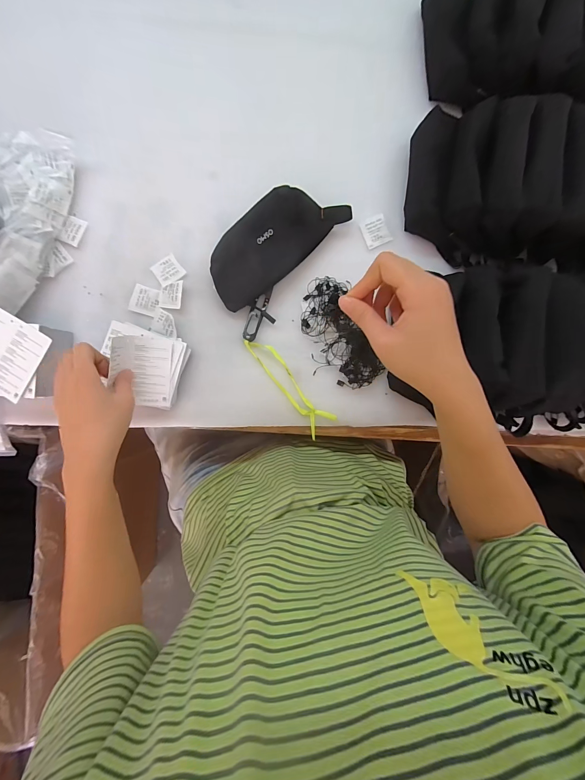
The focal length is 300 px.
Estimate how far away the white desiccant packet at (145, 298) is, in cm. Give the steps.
Endpoints: (130, 296), (159, 305)
Real size ≈ 4.2 cm
Size in pixels = √((159 − 130)² + (305 − 296)²) = 30 px
Distance = focal length × real size ÷ size in pixels = 300 × 4.2 ÷ 30 = 42.0 cm
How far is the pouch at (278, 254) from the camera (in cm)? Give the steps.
Endpoints: (229, 310), (348, 205)
Real size ≈ 22.1 cm
Size in pixels = √((348 − 229)² + (310 − 205)²) = 159 px
Distance = focal length × real size ÷ size in pixels = 300 × 22.1 ÷ 159 = 41.7 cm
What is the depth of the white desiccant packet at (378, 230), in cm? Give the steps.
Endpoints: (369, 217), (381, 246)
Real size ≈ 4.7 cm
Size in pixels = √((381 − 369)² + (246 − 217)²) = 31 px
Distance = focal length × real size ÷ size in pixels = 300 × 4.7 ÷ 31 = 45.5 cm
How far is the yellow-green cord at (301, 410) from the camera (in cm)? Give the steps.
Endpoints: (243, 341), (316, 420)
Real size ≈ 15.2 cm
Size in pixels = √((316 − 243)² + (420 − 341)²) = 108 px
Distance = focal length × real size ÷ size in pixels = 300 × 15.2 ÷ 108 = 42.2 cm
